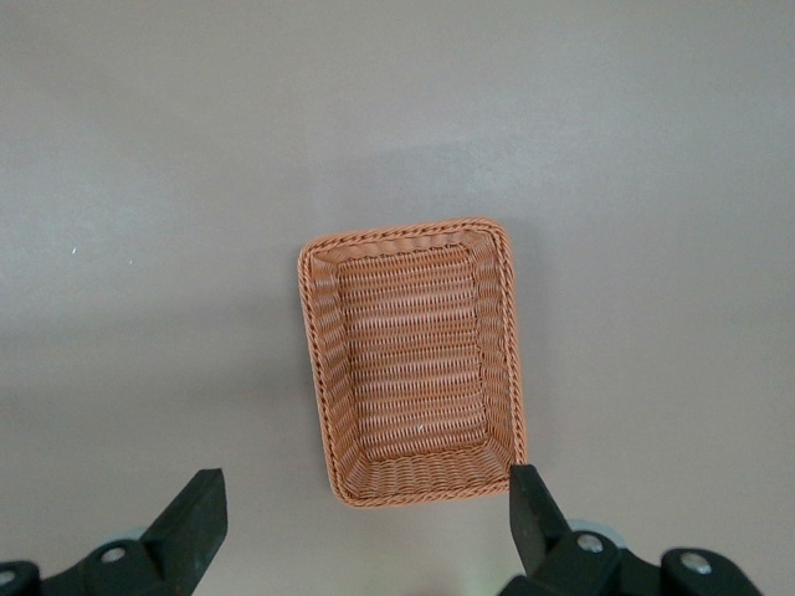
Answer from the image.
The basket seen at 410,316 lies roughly 43 cm from the fingertips.
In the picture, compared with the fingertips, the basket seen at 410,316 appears higher.
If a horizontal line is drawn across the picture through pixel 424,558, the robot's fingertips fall above it.
